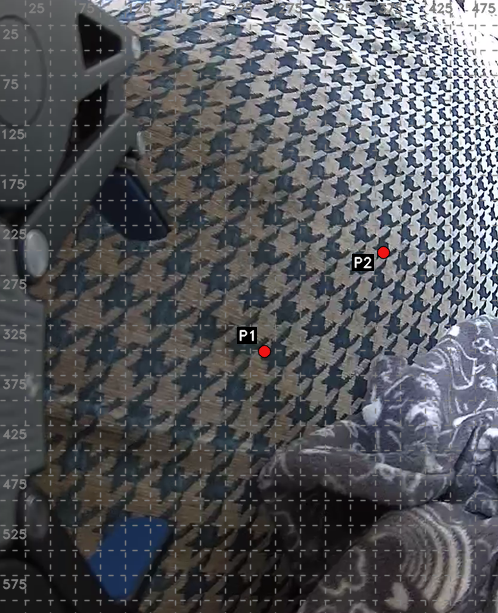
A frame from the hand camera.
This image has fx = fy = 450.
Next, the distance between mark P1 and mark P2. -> Looks like 12.2 cm.
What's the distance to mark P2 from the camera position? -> The depth is 28.6 cm.
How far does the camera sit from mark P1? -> Its depth is about 21.7 cm.
